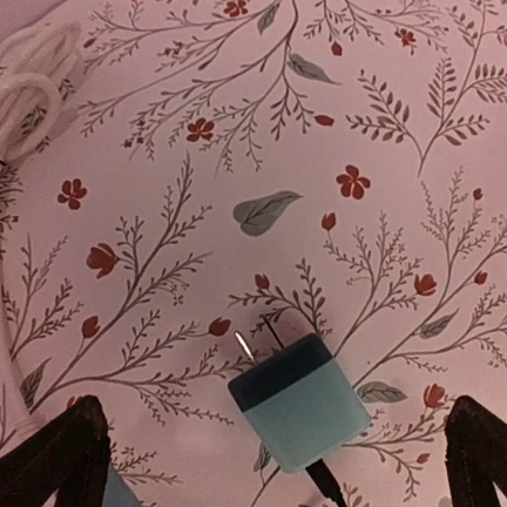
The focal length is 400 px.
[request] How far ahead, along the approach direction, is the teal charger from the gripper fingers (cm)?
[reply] 3.7 cm
